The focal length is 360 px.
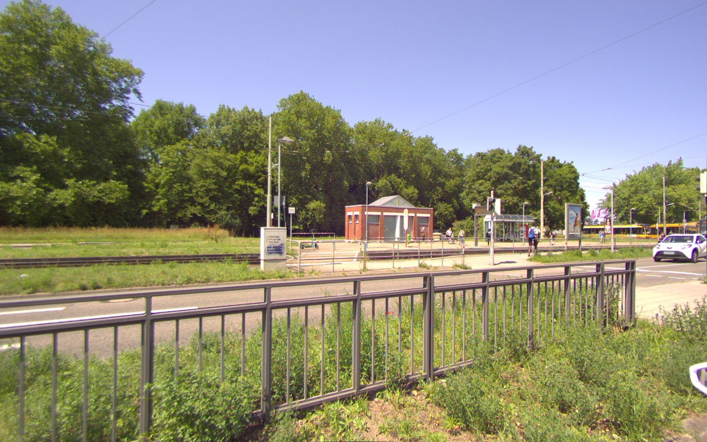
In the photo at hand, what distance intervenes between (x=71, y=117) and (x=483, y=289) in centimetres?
4440

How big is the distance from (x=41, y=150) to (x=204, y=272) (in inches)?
1381

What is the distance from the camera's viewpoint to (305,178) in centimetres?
5364

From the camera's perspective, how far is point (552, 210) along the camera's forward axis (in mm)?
63593

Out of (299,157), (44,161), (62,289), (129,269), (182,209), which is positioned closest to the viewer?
(62,289)

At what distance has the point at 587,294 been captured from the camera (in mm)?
4786

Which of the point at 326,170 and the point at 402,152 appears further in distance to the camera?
the point at 402,152

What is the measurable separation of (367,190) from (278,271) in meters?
67.3

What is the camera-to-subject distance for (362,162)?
79801mm

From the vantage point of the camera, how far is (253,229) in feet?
176

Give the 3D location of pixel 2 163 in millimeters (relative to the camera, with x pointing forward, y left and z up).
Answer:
(31788, 30975, 5060)

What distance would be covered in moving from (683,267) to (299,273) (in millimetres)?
15304

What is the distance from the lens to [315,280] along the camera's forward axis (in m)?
10.8

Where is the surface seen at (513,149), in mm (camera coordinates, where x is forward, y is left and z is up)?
(62528, -27046, 12269)

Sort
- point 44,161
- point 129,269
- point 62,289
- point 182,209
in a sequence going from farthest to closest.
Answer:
point 182,209 → point 44,161 → point 129,269 → point 62,289

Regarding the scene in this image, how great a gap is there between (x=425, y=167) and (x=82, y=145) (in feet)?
178

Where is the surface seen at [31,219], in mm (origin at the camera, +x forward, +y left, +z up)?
(31715, 28405, 374)

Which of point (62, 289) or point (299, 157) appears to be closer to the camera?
point (62, 289)

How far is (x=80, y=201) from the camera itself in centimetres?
3553

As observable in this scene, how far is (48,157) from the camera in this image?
33.8m

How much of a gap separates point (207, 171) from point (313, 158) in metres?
15.1

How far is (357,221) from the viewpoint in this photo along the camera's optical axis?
3269 cm

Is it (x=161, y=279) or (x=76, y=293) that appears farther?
(x=161, y=279)
